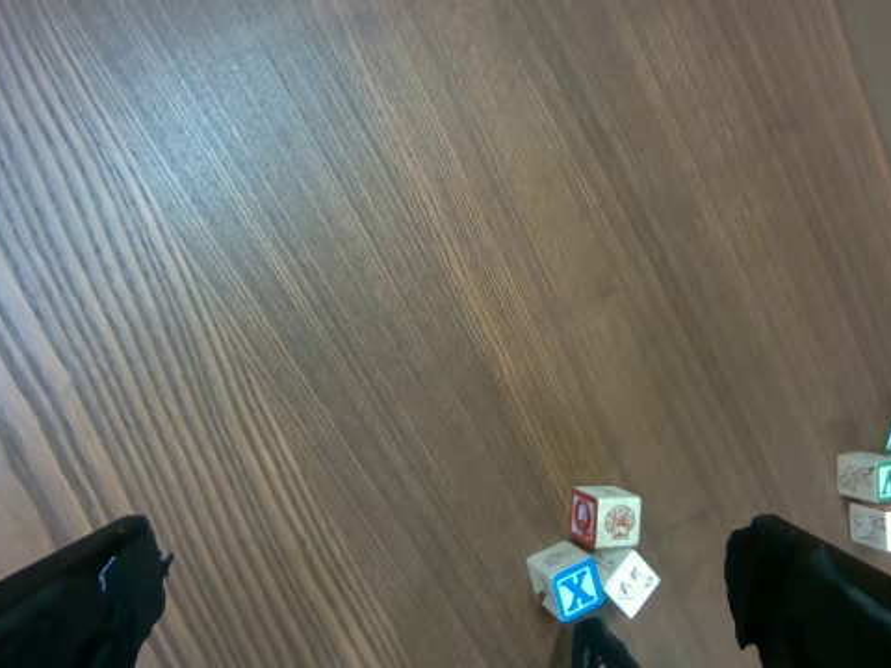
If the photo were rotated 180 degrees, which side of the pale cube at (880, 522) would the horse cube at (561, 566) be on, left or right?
right
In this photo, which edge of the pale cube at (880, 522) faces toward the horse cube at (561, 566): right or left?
left
